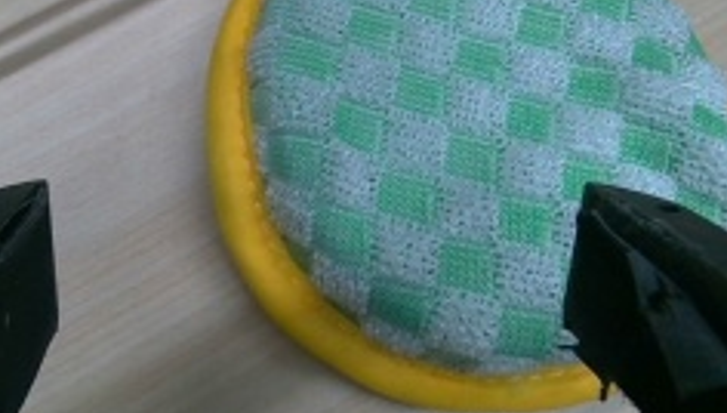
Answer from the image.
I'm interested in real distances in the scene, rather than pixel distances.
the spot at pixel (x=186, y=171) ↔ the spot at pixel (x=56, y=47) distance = 4.3 cm
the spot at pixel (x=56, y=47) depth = 14.7 cm
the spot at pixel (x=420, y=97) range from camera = 13.6 cm
